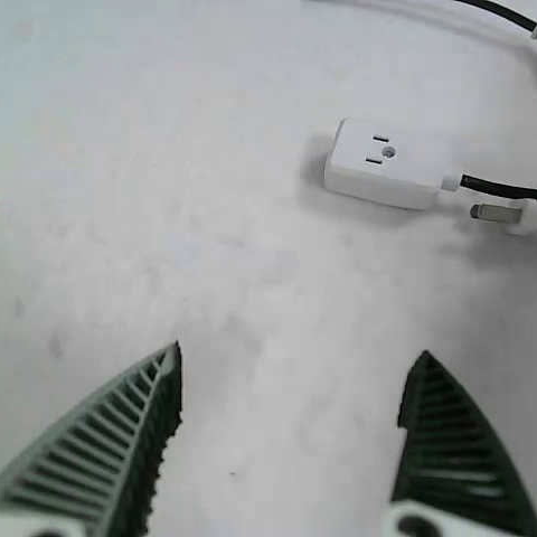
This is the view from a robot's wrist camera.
the plug located at (393, 167) width across (cm): 3
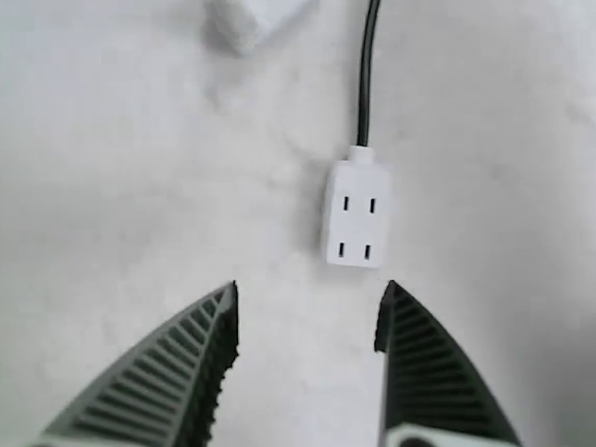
the white plug located at (359, 190) width across (cm): 3
